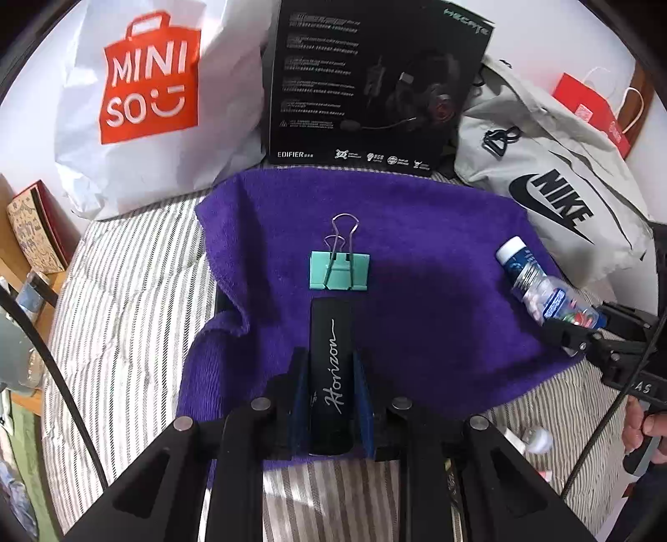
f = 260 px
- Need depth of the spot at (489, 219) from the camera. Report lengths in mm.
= 255
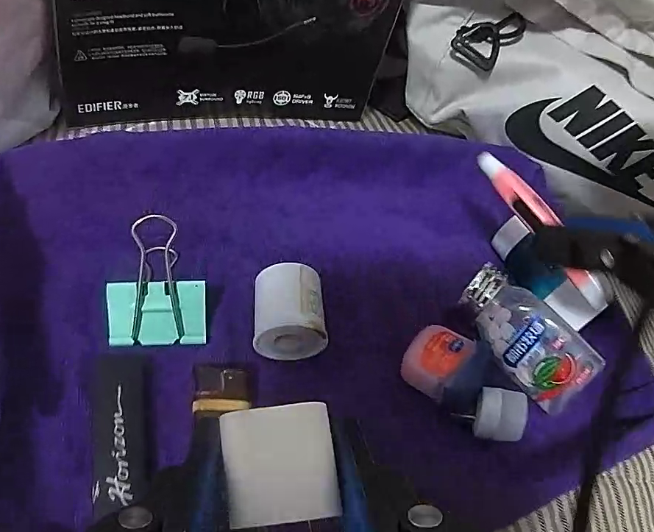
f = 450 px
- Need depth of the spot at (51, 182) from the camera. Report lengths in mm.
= 190
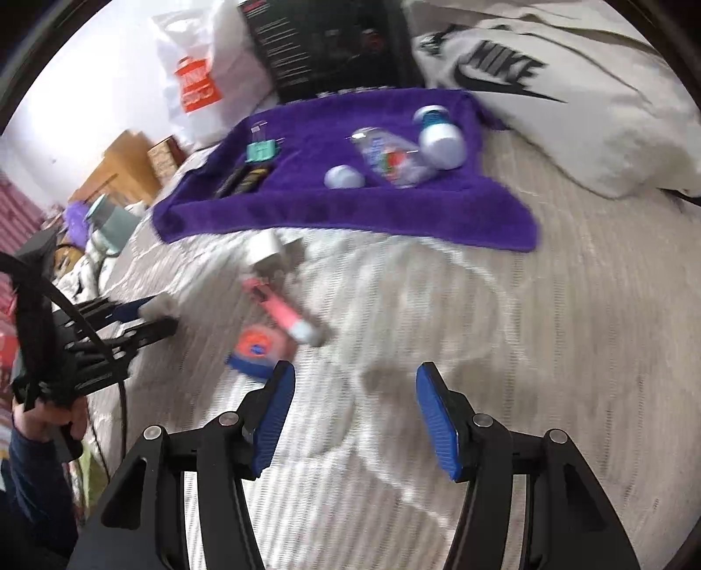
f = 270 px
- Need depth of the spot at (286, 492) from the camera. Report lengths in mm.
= 129
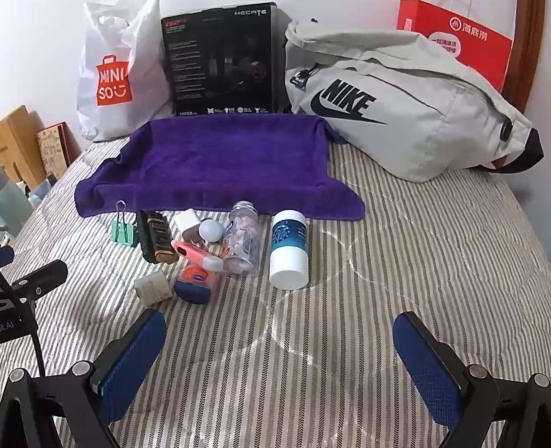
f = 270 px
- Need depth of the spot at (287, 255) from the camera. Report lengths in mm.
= 236
